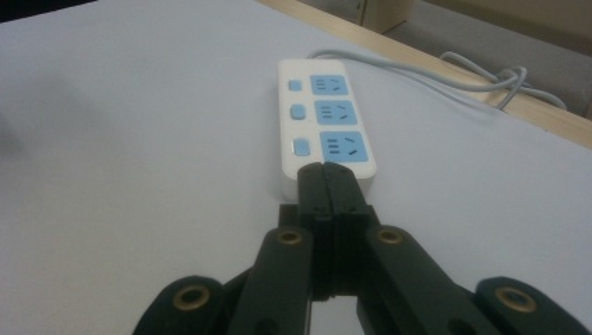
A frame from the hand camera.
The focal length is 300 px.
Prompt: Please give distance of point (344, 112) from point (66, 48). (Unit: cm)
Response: 35.7

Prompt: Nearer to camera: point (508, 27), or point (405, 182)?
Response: point (405, 182)

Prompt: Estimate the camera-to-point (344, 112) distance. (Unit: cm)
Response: 26.7

